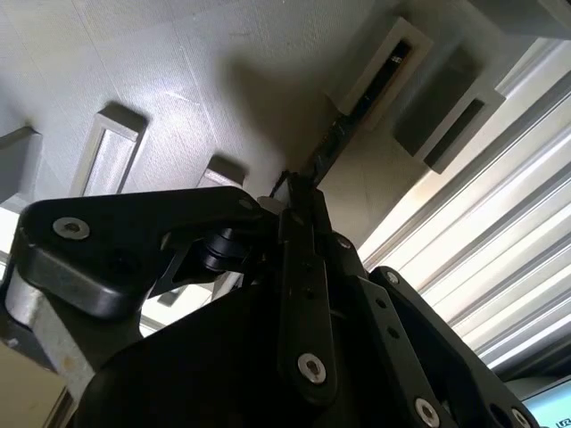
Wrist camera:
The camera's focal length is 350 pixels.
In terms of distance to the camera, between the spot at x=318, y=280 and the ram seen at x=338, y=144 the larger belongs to the ram seen at x=338, y=144.
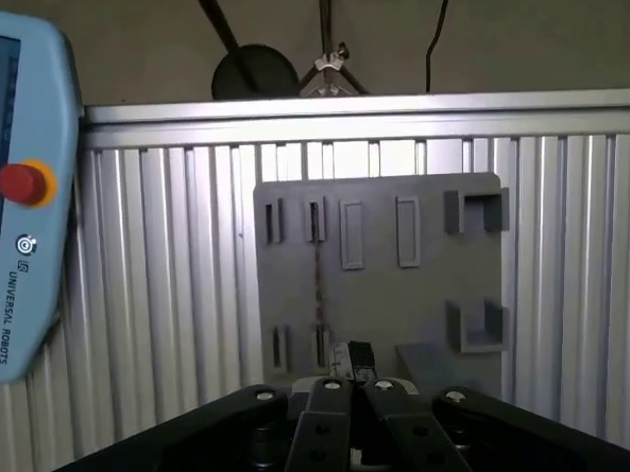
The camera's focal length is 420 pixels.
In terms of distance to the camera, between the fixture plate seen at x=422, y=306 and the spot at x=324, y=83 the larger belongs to the spot at x=324, y=83.
